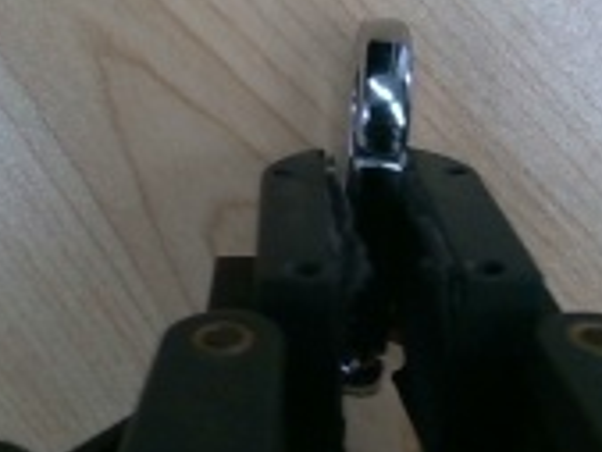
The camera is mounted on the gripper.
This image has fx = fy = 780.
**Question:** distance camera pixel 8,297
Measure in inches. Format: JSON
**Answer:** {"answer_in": 4.6}

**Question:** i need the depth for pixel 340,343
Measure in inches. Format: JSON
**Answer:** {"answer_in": 3.0}

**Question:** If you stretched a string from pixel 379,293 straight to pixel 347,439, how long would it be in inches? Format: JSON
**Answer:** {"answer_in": 1.2}

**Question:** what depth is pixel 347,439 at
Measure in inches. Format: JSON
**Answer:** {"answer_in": 4.3}

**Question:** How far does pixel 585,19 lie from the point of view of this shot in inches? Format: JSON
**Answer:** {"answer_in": 4.1}

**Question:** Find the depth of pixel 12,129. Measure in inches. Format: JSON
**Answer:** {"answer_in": 4.5}

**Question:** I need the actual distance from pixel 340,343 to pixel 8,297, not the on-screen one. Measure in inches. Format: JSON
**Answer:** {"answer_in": 2.5}

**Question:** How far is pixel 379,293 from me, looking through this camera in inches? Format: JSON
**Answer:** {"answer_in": 3.6}

